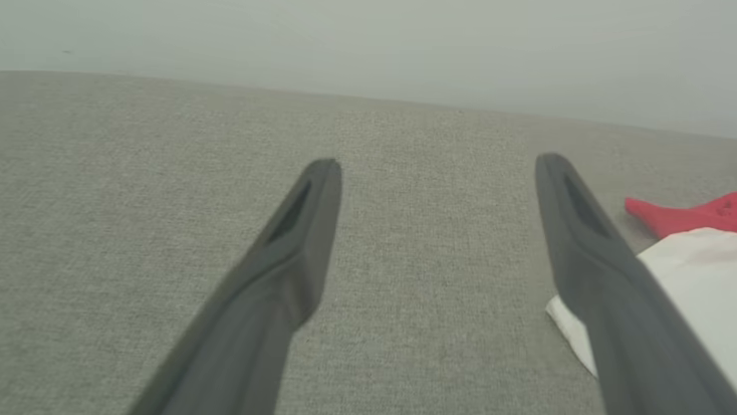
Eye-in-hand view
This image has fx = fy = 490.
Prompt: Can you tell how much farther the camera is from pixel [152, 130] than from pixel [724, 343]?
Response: roughly 14.2 centimetres

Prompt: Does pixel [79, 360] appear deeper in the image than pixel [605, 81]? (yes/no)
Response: no

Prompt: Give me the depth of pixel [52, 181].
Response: roughly 31.4 centimetres

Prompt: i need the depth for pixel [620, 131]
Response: roughly 40.5 centimetres

